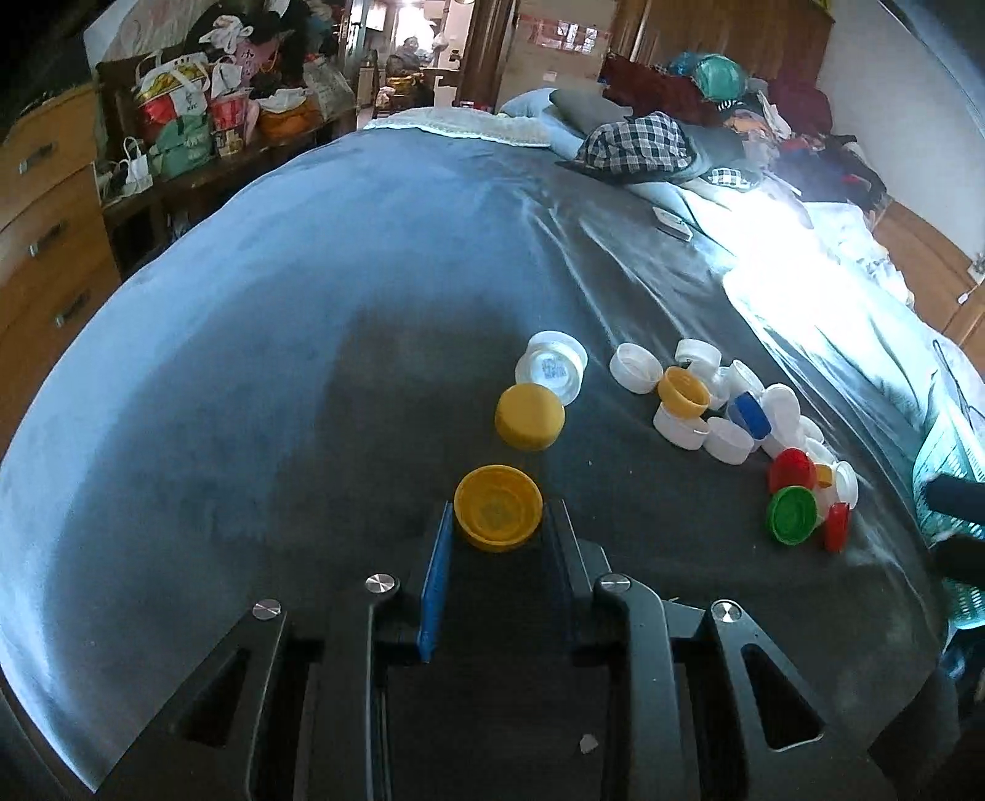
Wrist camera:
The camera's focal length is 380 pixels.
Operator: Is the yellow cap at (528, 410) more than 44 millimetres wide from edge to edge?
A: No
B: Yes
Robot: A
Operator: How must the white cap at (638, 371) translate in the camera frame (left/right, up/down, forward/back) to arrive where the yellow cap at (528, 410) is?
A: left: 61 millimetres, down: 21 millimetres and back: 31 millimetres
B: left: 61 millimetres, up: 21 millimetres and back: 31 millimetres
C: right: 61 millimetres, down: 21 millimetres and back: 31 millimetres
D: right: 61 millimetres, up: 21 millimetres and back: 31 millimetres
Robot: A
